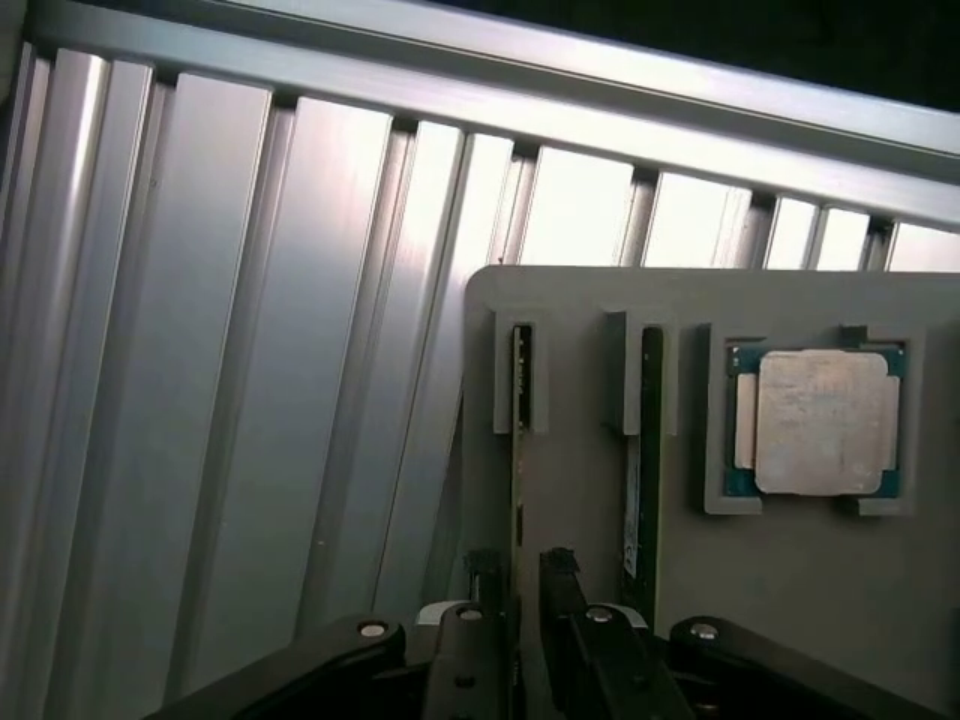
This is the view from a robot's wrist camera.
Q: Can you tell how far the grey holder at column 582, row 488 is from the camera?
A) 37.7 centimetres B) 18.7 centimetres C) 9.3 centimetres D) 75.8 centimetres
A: B
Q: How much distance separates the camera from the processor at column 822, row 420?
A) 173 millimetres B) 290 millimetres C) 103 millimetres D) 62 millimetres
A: A
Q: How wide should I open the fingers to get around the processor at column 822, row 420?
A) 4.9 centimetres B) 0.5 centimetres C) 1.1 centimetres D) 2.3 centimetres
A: A
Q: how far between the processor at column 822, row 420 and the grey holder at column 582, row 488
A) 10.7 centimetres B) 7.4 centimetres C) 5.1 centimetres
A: B
